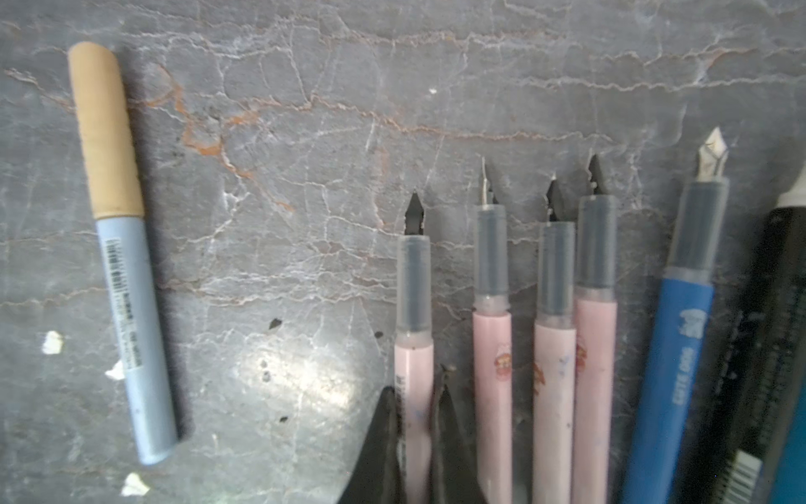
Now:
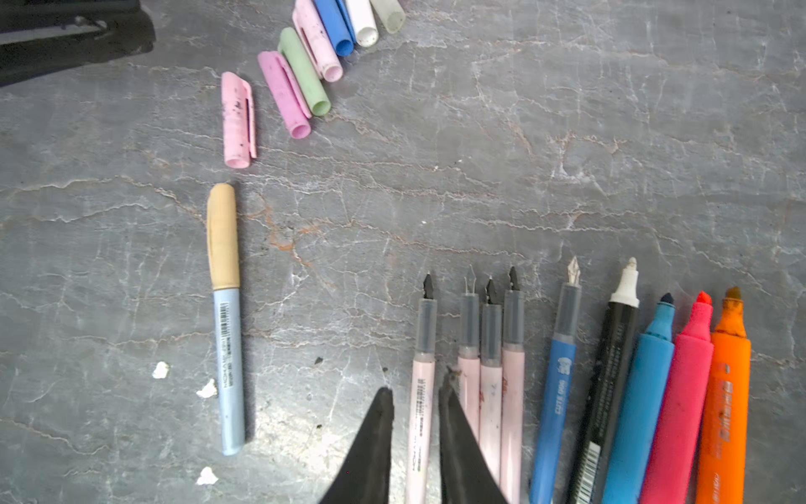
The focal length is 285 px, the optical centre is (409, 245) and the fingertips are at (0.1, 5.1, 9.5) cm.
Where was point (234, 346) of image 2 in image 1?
[139, 306]
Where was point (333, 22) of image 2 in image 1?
out of view
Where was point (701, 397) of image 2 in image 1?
out of view
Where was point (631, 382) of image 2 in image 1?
out of view
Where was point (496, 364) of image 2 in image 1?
[565, 324]
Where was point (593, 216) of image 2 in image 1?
[746, 56]
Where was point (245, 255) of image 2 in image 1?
[150, 166]
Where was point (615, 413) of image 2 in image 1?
[791, 403]
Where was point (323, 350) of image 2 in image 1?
[280, 307]
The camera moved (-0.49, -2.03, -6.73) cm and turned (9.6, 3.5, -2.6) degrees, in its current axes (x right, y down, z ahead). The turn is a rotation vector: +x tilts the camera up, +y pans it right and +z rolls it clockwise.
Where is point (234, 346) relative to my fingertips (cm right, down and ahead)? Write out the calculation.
Same point in image 1: (139, 306)
Lens distortion: small
Corrected for the turn = (139, 306) rotated by (-9.6, -3.5, 2.6) degrees = (85, 350)
Shift in x = 85 − 234 = -149 px
Pixels from centre = 85 − 409 = -324 px
Depth = (focal length × move right − pixels from centre × move ahead) ÷ shift = (285 × (-0.49) − (-324) × (-6.73)) ÷ (-149) = (-139.65 − 2180.52) ÷ (-149) = -2320.17 ÷ (-149) = 15.6 cm
Right of the camera ≈ -9.6 cm
Down from the camera ≈ 5.2 cm
Offset = (right, down, depth) − fingertips = (-9.6, 5.2, 15.6) − (0.1, 5.1, 9.5) = (-9.7, 0.1, 6.1) cm
Would the fingertips close on that exact spot? no
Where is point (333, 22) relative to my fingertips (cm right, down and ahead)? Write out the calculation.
Same point in image 1: out of view, so can't triangulate
Depth by eye ≈ 18.9 cm
Right of the camera ≈ -5.1 cm
Down from the camera ≈ -13.8 cm
Offset = (right, down, depth) − fingertips = (-5.1, -13.8, 18.9) − (0.1, 5.1, 9.5) = (-5.2, -18.9, 9.4) cm
Would the fingertips close on that exact spot? no
